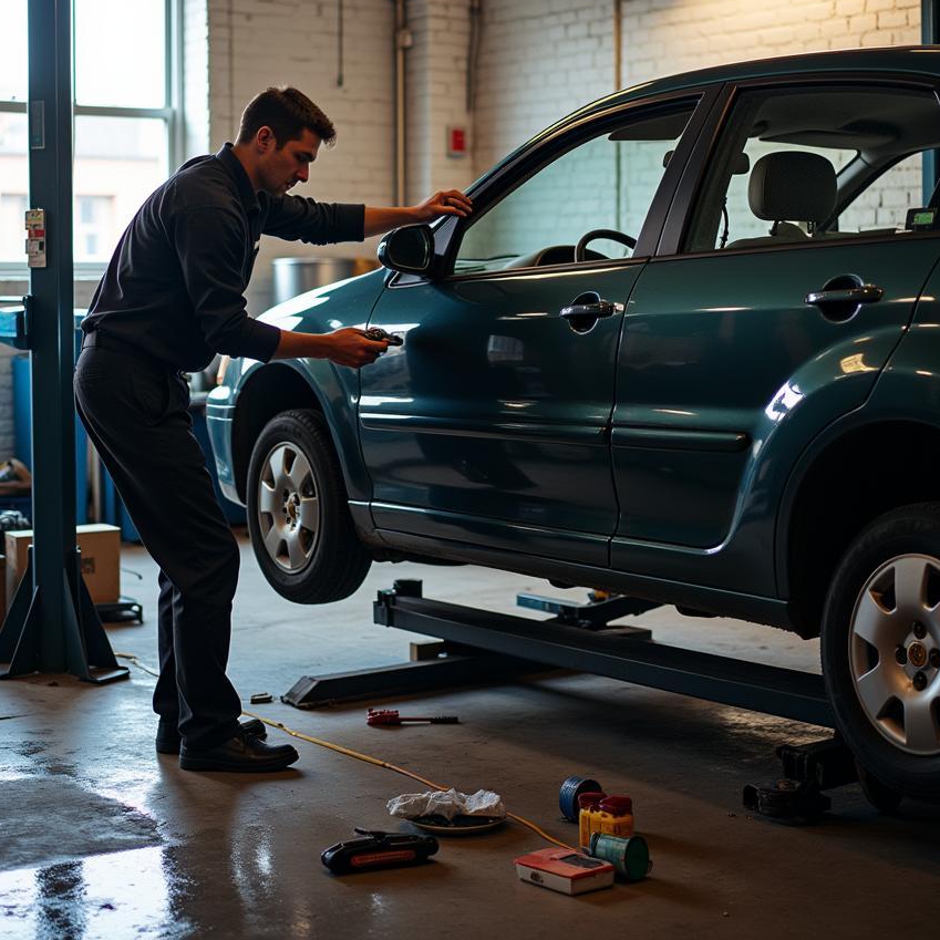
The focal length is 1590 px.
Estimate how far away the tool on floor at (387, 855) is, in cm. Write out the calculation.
Endpoints: (320, 857), (438, 841)
Physical span ~ 26.3 cm
Span in the image = sqrt((438 - 320)**2 + (857 - 841)**2) = 119 px
Depth = focal length * physical span / span in the image = 1590 * 26.3 / 119 = 351.4 cm
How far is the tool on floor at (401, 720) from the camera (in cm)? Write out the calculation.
Endpoints: (366, 718), (459, 718)
Physical span ~ 28.3 cm
Span in the image = 459 - 366 = 93 px
Depth = focal length * physical span / span in the image = 1590 * 28.3 / 93 = 483.8 cm
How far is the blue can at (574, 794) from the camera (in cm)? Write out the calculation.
Endpoints: (595, 780), (562, 819)
Physical span ~ 12.3 cm
Span in the image = sqrt((595 - 562)**2 + (819 - 780)**2) = 51 px
Depth = focal length * physical span / span in the image = 1590 * 12.3 / 51 = 383.5 cm
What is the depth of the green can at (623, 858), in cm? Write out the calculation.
Endpoints: (587, 853), (650, 853)
Physical span ~ 13.6 cm
Span in the image = 650 - 587 = 63 px
Depth = focal length * physical span / span in the image = 1590 * 13.6 / 63 = 343.2 cm
